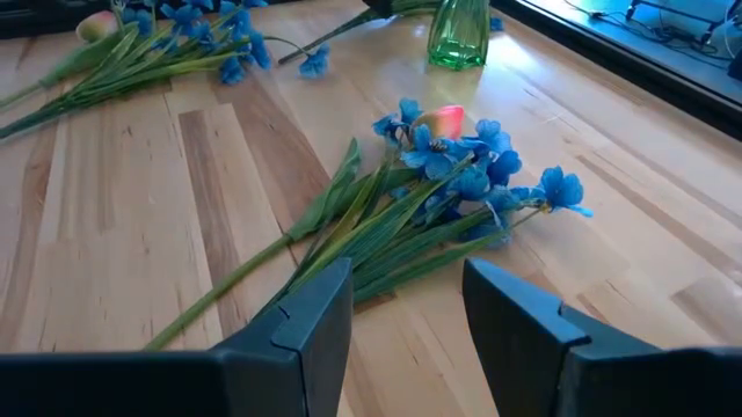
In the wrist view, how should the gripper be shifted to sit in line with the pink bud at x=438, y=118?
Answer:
right by 1.2 in, up by 0.9 in
